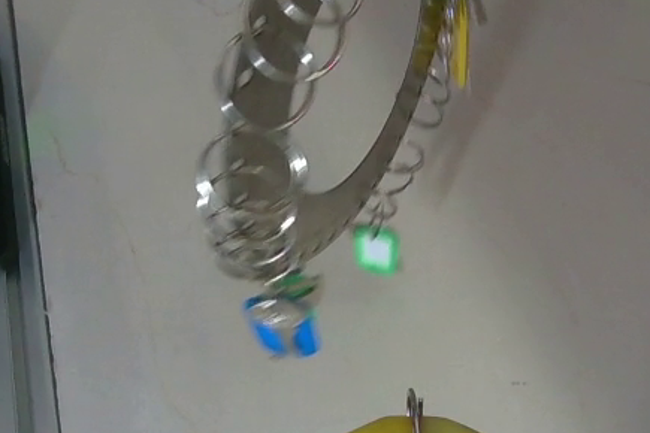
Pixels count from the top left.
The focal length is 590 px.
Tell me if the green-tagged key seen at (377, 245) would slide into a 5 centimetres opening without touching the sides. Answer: yes
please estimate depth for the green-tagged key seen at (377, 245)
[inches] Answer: Looks like 13.5 inches.
